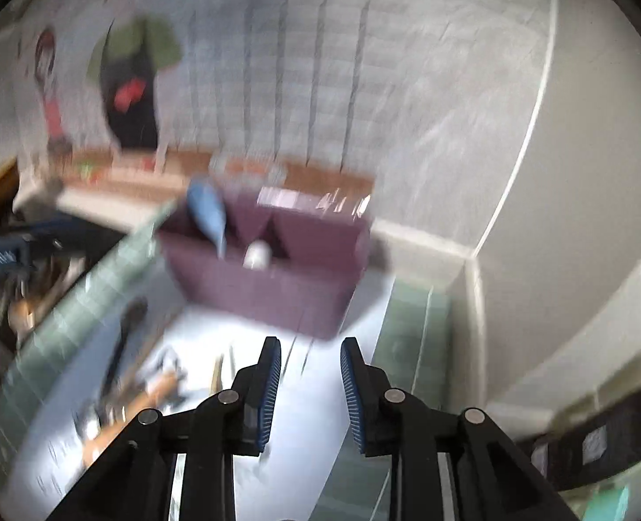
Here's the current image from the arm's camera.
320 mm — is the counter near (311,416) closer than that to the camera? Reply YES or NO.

YES

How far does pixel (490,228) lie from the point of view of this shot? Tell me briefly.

It's roughly 276 mm from the lens.

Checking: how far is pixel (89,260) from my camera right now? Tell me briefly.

I'd estimate 301 mm.

